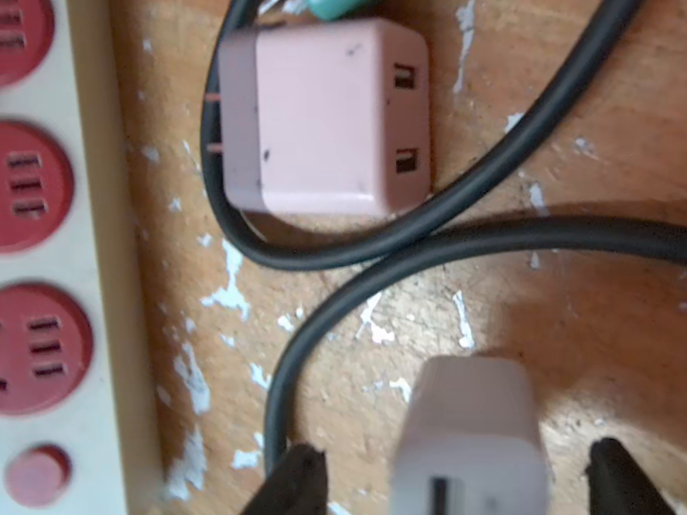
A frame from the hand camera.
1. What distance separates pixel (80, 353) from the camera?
approximately 180 millimetres
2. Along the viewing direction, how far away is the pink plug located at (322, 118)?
approximately 114 millimetres
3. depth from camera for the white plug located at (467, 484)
approximately 88 millimetres
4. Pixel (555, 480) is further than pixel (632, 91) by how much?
approximately 29 millimetres
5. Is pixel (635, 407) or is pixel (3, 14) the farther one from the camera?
pixel (3, 14)
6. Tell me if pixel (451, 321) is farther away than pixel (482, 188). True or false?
true
